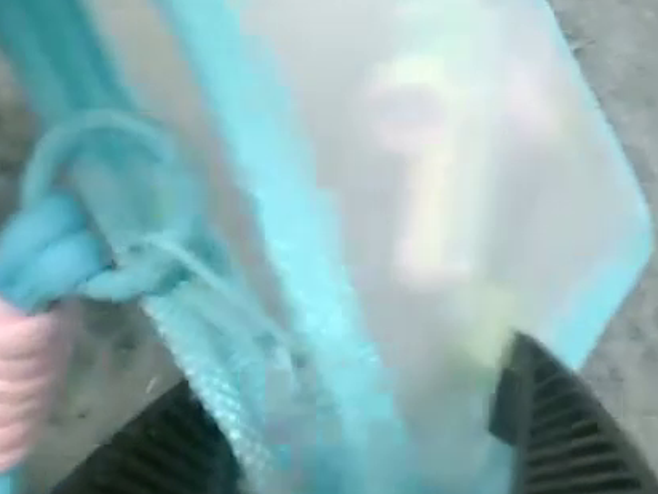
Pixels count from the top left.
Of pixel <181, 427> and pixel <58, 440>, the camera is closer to pixel <181, 427>.
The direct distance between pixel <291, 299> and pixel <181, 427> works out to 0.02 metres.
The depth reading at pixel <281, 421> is 0.10 metres.
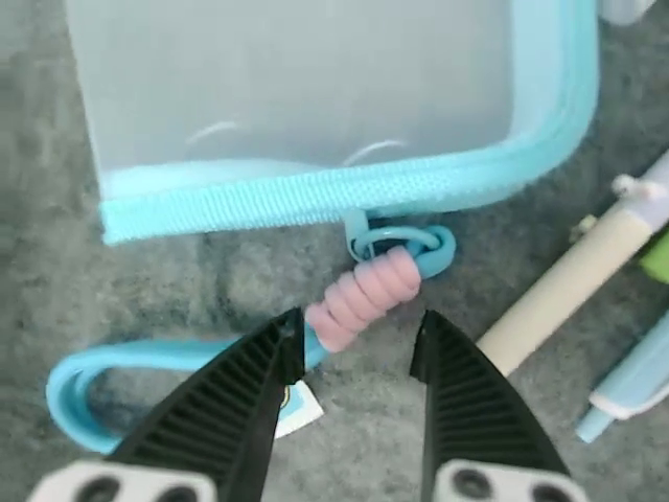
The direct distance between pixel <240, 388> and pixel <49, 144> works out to 0.10 metres.
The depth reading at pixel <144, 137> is 0.14 metres.
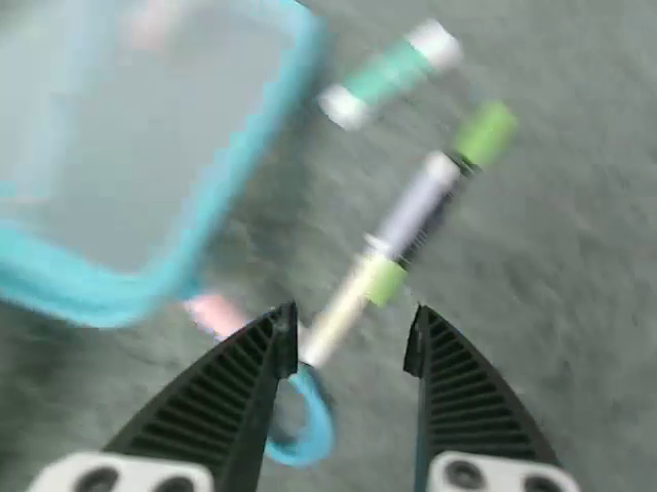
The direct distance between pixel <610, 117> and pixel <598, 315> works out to 0.12 metres.
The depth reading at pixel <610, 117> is 0.29 metres.
